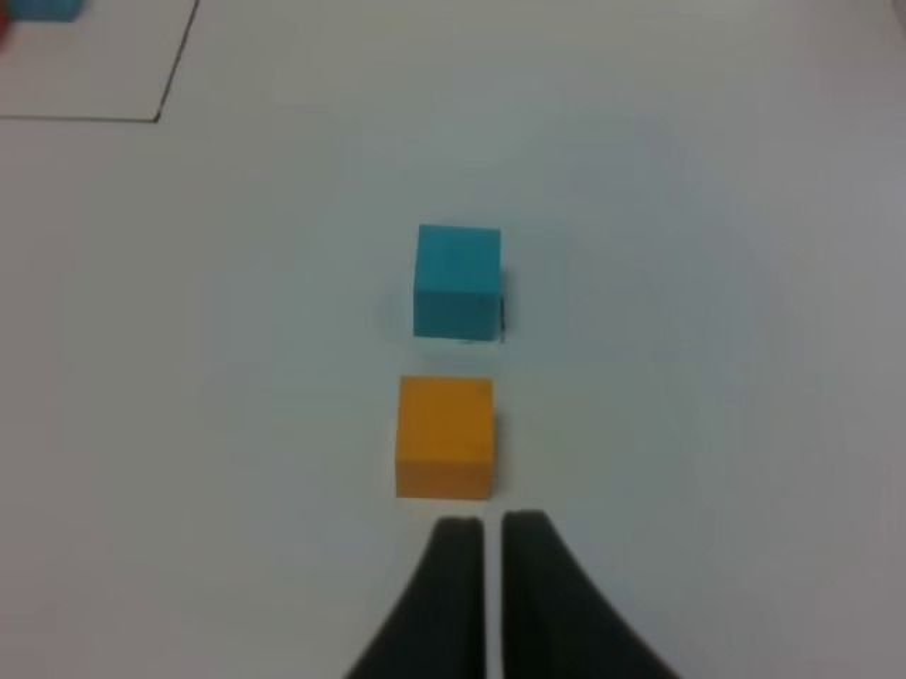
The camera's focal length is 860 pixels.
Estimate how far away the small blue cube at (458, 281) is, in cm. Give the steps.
Real span ~ 5.5 cm
Edge pixels: (455, 339), (462, 227)
Span in pixels = sqrt((462 - 455)**2 + (339 - 227)**2) = 112 px
Depth = focal length * real span / span in pixels = 860 * 5.5 / 112 = 42.2 cm
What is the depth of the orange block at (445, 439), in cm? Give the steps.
Real span ~ 5.2 cm
Edge pixels: (445, 378), (445, 497)
Span in pixels = 497 - 378 = 119 px
Depth = focal length * real span / span in pixels = 860 * 5.2 / 119 = 37.6 cm
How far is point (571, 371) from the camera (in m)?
0.423
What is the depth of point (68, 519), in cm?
36.7
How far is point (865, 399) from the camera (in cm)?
42.0
